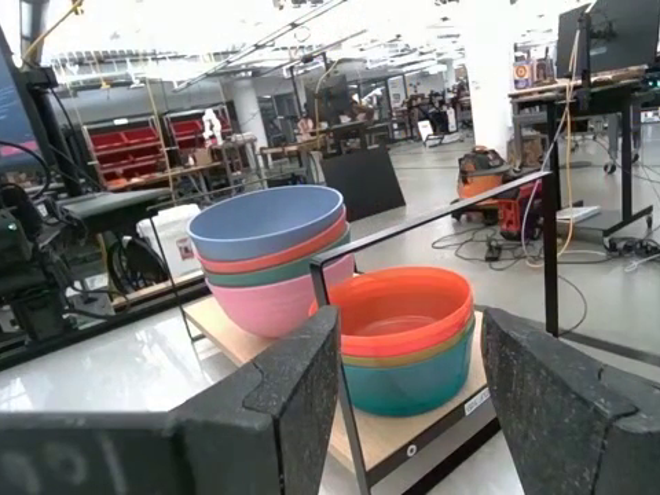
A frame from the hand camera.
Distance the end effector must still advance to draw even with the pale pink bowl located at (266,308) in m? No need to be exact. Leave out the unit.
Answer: 0.27
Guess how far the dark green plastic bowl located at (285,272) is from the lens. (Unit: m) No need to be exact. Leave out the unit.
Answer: 0.39
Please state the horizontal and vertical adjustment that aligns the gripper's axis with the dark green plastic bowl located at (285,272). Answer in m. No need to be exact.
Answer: left by 0.09, down by 0.10
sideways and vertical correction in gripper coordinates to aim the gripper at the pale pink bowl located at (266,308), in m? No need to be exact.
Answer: left by 0.11, down by 0.14
